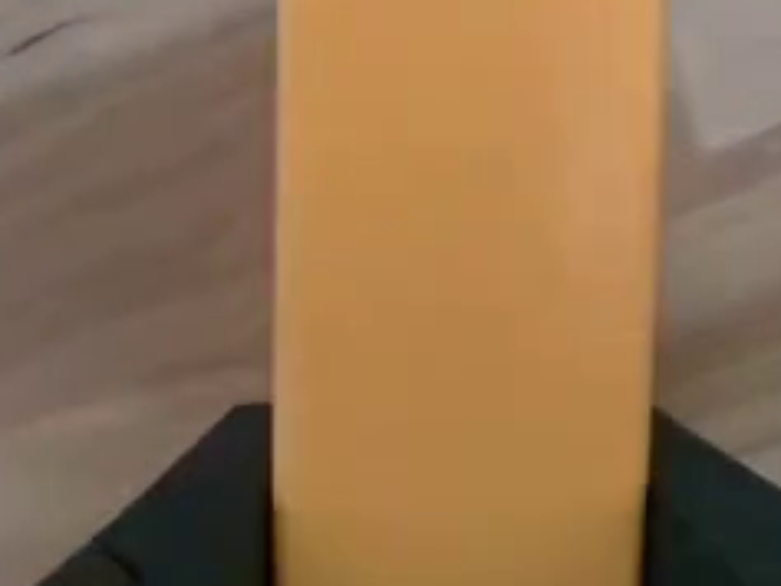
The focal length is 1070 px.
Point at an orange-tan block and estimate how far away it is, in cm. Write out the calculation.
Position in the image: (469, 27)
Edges: (279, 302), (654, 308)
Span in the image = sqrt((654 - 279)^2 + (308 - 302)^2) = 375 px
Real span: about 2.9 cm
Depth = focal length * real span / span in the image = 1070 * 2.9 / 375 = 8.3 cm
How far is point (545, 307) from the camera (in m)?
0.08
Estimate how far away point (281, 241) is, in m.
0.08
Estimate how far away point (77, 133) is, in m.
0.12
